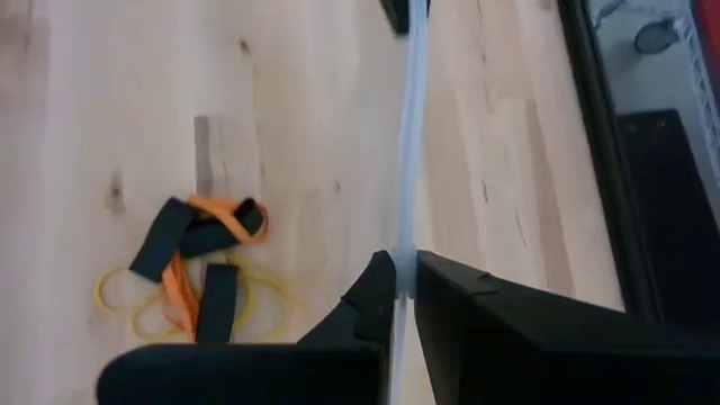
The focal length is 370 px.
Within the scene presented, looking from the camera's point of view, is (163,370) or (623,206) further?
(623,206)

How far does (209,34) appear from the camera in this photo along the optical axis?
10.90 inches

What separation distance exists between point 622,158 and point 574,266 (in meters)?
0.12

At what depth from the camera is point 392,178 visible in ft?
0.97

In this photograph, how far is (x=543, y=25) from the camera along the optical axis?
1.223 feet

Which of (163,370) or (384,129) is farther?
(384,129)

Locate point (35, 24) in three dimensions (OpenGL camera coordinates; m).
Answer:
(-0.224, 0.124, -0.246)

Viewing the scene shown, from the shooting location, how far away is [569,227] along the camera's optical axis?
0.33 meters

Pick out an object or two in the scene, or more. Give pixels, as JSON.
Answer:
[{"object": "rubber bands", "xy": [182, 278]}]

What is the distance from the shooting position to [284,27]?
0.29 m

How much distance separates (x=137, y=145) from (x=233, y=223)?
0.09 m

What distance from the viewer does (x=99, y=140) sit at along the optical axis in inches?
9.59

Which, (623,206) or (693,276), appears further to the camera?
(693,276)

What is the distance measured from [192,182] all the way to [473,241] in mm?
222

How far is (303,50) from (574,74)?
27.5 cm

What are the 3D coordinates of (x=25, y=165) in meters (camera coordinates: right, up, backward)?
(-0.215, 0.025, -0.229)

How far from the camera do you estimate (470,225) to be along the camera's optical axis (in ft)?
1.00

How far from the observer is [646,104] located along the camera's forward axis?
1.42 m
